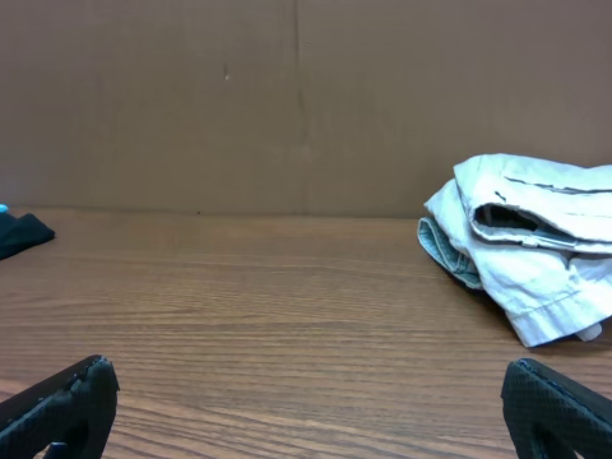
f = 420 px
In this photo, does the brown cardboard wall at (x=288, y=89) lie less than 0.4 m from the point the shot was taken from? no
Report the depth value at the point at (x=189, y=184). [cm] It's 66.4 cm away.
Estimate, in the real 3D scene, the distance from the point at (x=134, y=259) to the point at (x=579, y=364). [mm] Just about 509 mm.
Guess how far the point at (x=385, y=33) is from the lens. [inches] Looks like 19.8 in.
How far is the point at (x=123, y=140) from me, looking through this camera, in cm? 64.6 cm or so.
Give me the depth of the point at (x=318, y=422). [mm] I'd estimate 305 mm.
